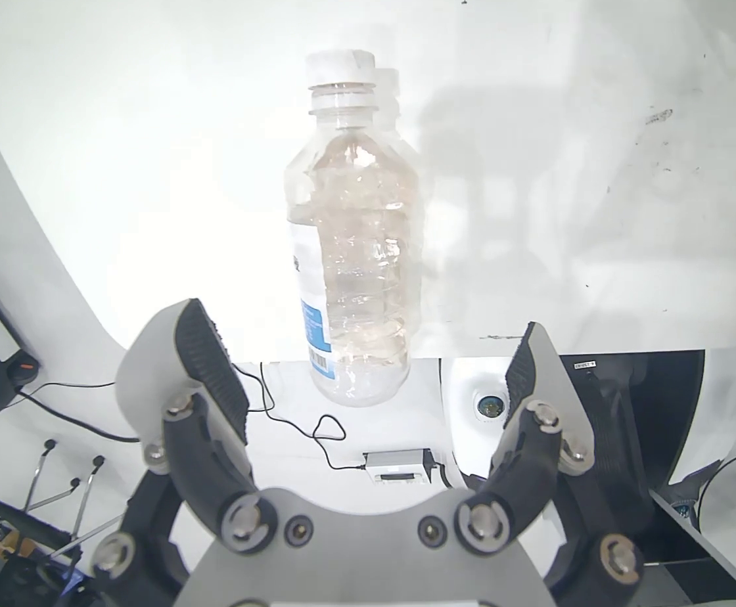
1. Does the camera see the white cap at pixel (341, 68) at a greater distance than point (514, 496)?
yep
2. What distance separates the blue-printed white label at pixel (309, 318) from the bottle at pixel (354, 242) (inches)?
roughly 1.8 in
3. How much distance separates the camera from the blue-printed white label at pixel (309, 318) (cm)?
roughly 16.9 cm
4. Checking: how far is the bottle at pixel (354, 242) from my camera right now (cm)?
roughly 16.3 cm
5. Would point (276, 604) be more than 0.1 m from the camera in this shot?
nope
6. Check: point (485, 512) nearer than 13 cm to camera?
yep
